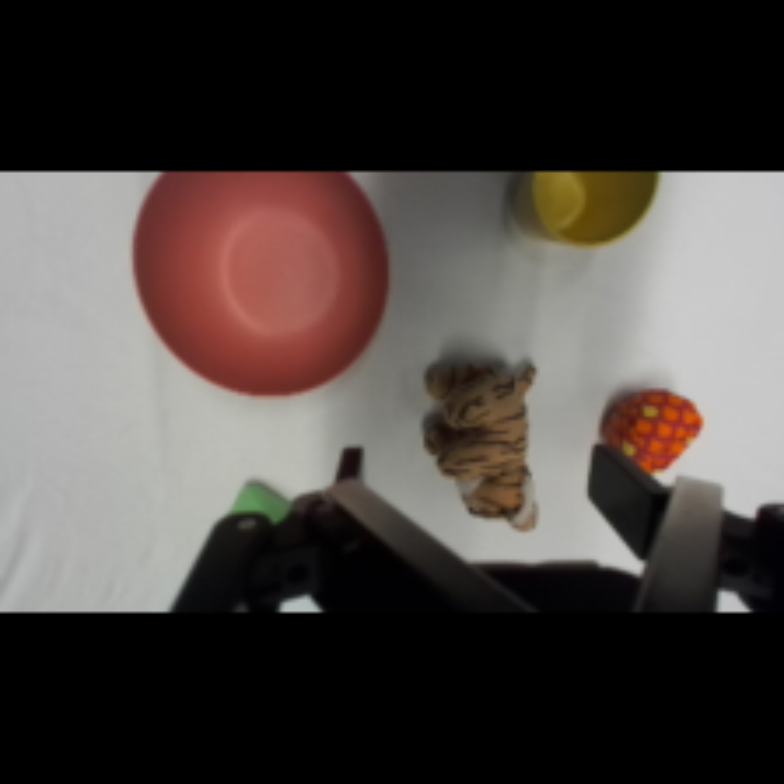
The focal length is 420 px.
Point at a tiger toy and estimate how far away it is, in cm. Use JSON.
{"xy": [481, 439], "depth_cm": 31.2}
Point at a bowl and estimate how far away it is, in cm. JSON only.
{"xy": [264, 278], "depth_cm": 33.8}
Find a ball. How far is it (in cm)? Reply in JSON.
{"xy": [652, 428], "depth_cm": 31.8}
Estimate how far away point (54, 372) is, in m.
0.356
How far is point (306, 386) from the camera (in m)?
0.304
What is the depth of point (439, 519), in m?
0.392
